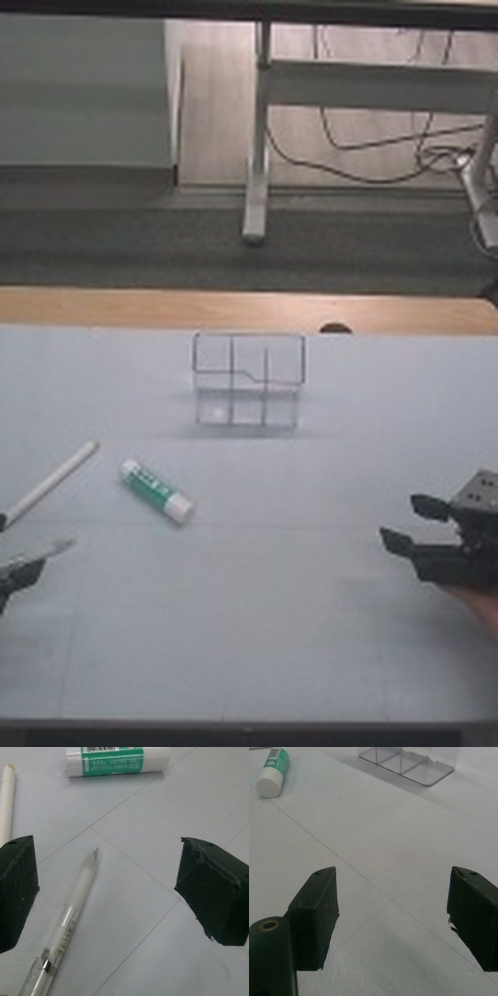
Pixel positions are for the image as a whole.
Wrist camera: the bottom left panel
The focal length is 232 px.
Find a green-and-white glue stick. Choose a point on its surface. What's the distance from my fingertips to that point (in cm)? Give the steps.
Where the fingertips would meet: at (102, 864), depth ≈ 10.8 cm
Green-and-white glue stick: at (117, 761), depth ≈ 21.0 cm
Ahead = object depth - fingertip depth = 21.0 - 10.8 = 10.2 cm
Right of the fingertips ≈ 1.8 cm
Down from the fingertips ≈ -9.9 cm
Straight-line distance = sqrt(ahead^2 + right^2 + down^2) = sqrt(10.2^2 + 1.8^2 + (-9.9)^2) = 14.3 cm
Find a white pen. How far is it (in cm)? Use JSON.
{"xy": [4, 807], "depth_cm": 19.6}
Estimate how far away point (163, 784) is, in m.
0.222
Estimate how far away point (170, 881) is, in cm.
17.1
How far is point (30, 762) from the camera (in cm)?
23.7
